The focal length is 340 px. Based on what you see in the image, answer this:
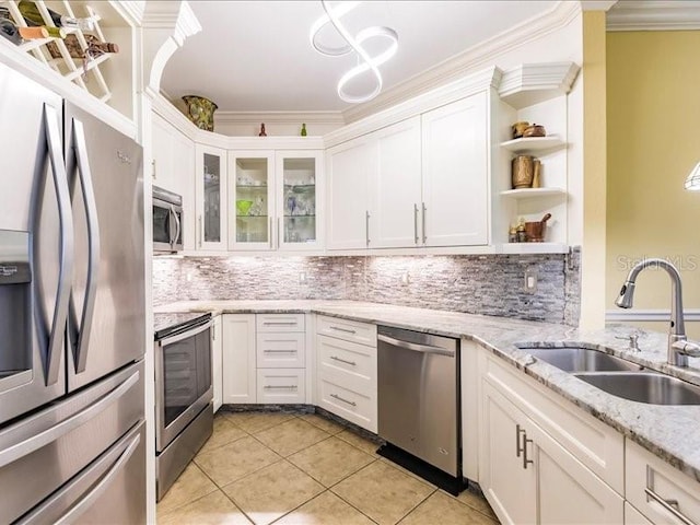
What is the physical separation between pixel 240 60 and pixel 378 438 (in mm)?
2988

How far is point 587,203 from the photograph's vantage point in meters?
1.99

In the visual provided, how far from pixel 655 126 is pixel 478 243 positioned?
55.7 inches

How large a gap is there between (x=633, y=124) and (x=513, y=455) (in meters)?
2.24

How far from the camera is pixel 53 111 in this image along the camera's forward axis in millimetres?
973

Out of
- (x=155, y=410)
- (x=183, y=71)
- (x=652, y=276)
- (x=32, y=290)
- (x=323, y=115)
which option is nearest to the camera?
(x=32, y=290)

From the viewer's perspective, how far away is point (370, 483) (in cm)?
205

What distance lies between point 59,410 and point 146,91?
132 centimetres

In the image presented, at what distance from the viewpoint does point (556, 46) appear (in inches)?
84.9

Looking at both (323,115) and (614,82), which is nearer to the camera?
(614,82)

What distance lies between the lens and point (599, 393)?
3.47 ft

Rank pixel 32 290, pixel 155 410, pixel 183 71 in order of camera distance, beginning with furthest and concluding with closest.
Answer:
1. pixel 183 71
2. pixel 155 410
3. pixel 32 290

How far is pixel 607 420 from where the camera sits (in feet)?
2.99

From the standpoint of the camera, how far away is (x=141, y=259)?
1.48m

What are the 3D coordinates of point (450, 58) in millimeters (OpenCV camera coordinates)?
(755, -1539, 2584)

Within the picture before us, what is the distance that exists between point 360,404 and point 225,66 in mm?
2785

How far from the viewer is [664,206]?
2262mm

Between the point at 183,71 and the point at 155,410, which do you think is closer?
the point at 155,410

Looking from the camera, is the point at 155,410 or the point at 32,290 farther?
the point at 155,410

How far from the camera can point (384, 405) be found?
2.38 meters

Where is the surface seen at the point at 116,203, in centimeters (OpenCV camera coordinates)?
(-88, -22, 129)

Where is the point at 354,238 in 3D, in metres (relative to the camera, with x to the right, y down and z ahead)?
(0.04, -0.20, 2.98)

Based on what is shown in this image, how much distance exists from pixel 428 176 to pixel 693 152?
1701 mm
